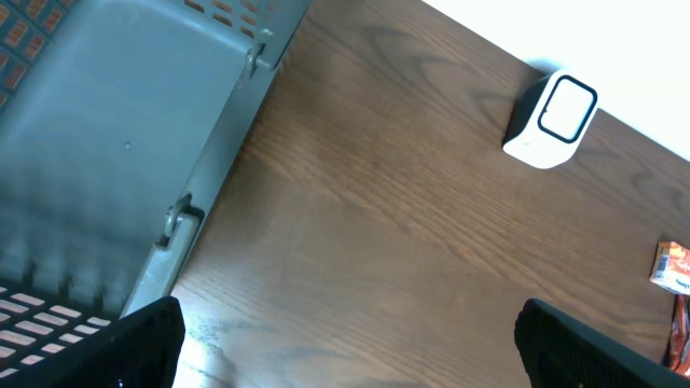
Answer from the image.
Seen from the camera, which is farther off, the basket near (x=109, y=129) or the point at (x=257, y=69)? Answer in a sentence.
The basket near (x=109, y=129) is further away.

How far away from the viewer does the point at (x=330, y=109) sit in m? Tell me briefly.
Around 0.510 m.

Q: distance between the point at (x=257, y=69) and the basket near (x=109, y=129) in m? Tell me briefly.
Straight line: 0.261 m.

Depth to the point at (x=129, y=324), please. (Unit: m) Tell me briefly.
Somewhere near 0.078 m.

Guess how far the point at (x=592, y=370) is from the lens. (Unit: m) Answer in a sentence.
The depth is 0.068 m.

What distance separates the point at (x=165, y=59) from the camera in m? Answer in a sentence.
The depth is 0.462 m.

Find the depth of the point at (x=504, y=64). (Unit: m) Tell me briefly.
Maybe 0.592 m.

